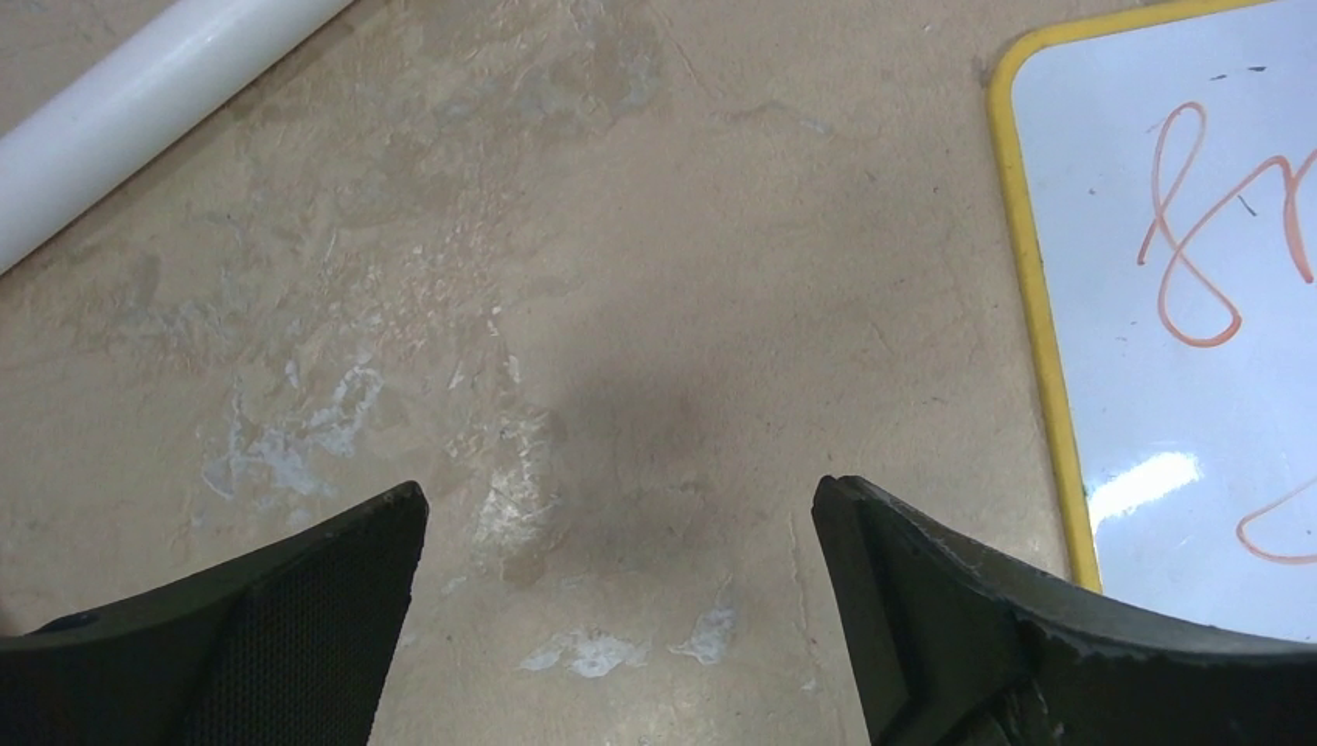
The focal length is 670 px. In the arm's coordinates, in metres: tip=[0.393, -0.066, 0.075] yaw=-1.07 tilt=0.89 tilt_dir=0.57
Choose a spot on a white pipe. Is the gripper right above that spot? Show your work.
White pipe: at (107, 125)
Spot straight below the gripper: (657, 465)
Gap right in the image ≈ -0.159 m
Gap up in the image ≈ 0.099 m
Image right, in the arm's axes = (cos(yaw), sin(yaw)) = (cos(-1.07), sin(-1.07)) = (0.480, -0.877)
Image up, in the arm's axes = (-sin(yaw), cos(yaw)) = (0.877, 0.480)
Move = gap right × image right + gap up × image up = -0.159 × (0.480, -0.877) + 0.099 × (0.877, 0.480) = (0.011, 0.187) m
Goal = tip + move = (0.393, -0.066) + (0.011, 0.187) = (0.404, 0.121) m
Length of the move = √(0.011² + 0.187²) = 0.187 m
Lined up (within 0.02 m)? 0.187 ≥ 0.02, so no
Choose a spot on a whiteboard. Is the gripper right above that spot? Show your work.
Whiteboard: at (1164, 109)
Spot straight below the gripper: (657, 465)
Gap right in the image ≈ 0.153 m
Gap up in the image ≈ 0.109 m
Image right, in the arm's axes = (cos(yaw), sin(yaw)) = (cos(-1.07), sin(-1.07)) = (0.480, -0.877)
Image up, in the arm's axes = (-sin(yaw), cos(yaw)) = (0.877, 0.480)
Move = gap right × image right + gap up × image up = 0.153 × (0.480, -0.877) + 0.109 × (0.877, 0.480) = (0.169, -0.082) m
Goal = tip + move = (0.393, -0.066) + (0.169, -0.082) = (0.562, -0.148) m
Length of the move = √(0.169² + (-0.082)²) = 0.188 m
Lined up (within 0.02 m)? 0.188 ≥ 0.02, so no
